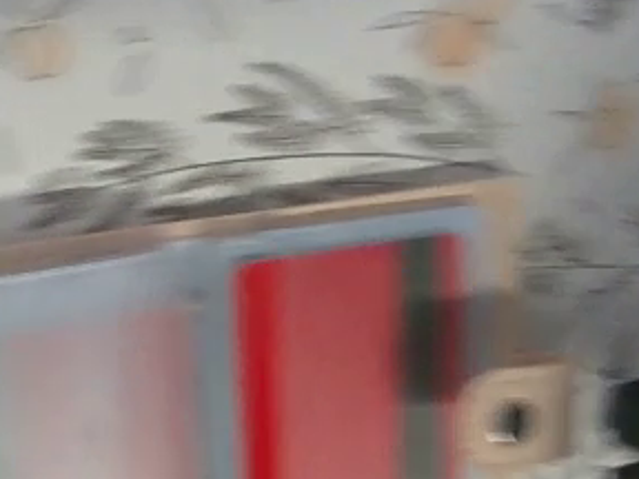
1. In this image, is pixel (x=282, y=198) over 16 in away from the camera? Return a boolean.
False
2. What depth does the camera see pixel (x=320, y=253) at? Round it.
8 in
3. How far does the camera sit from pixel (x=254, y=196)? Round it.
8 in
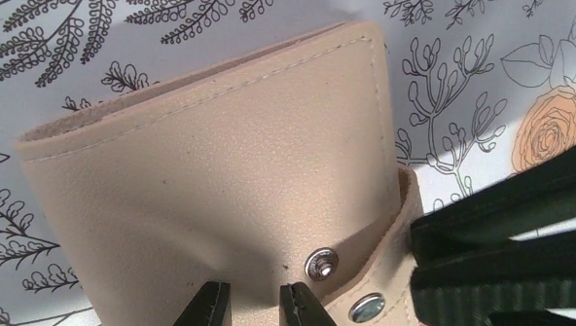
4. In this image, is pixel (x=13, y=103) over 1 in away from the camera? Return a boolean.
True
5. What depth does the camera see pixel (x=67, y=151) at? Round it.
3 in
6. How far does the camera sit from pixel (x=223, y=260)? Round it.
4 in
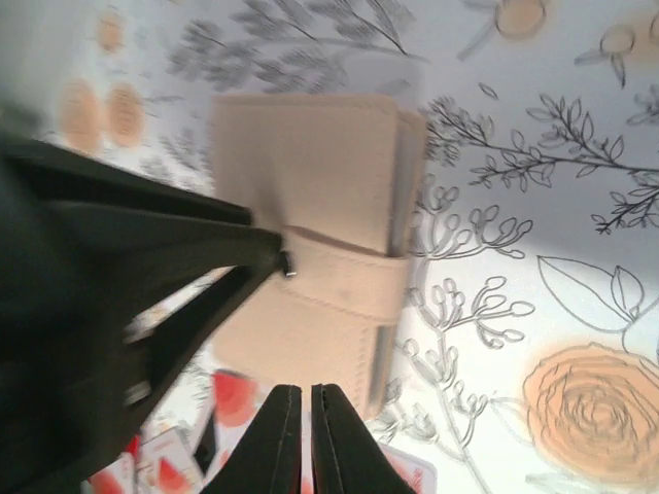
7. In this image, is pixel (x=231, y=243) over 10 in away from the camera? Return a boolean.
False
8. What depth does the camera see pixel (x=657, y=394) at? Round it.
4 in
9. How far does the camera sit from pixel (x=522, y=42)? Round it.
4 in
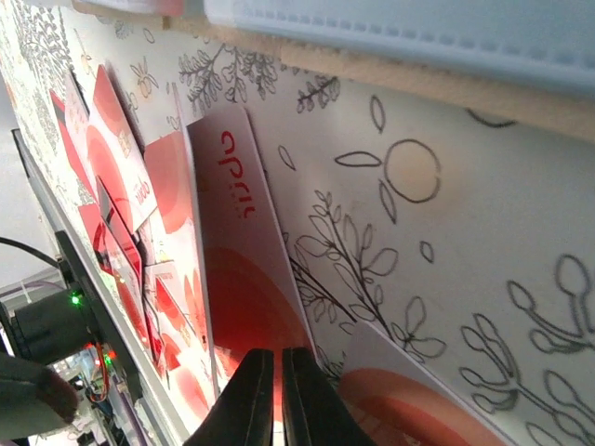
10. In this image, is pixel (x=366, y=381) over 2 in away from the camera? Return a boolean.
True
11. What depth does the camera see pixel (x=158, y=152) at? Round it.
5 in
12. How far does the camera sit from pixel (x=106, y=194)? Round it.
8 in
